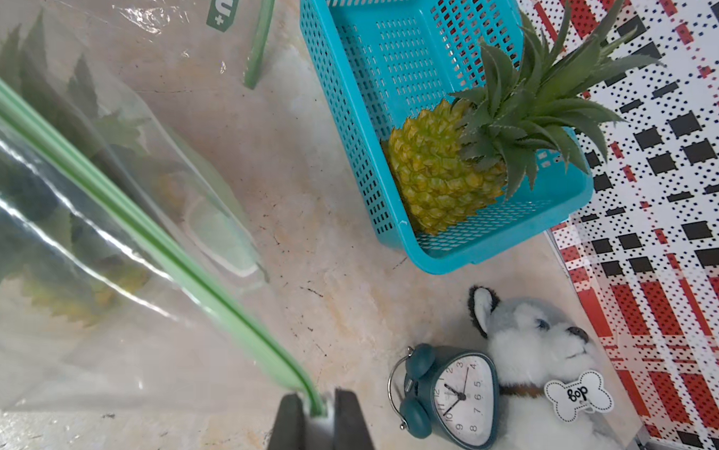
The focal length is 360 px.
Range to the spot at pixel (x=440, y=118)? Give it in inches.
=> The camera is 12.8in from the spot at pixel (x=440, y=118).
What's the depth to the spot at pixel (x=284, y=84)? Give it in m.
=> Roughly 0.414m from the viewpoint.
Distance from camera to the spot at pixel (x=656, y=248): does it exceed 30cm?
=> Yes
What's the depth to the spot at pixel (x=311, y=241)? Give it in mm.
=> The spot at pixel (x=311, y=241) sits about 389mm away.
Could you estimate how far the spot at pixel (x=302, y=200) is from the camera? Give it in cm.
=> The depth is 39.4cm.
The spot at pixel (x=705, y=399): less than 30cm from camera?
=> No
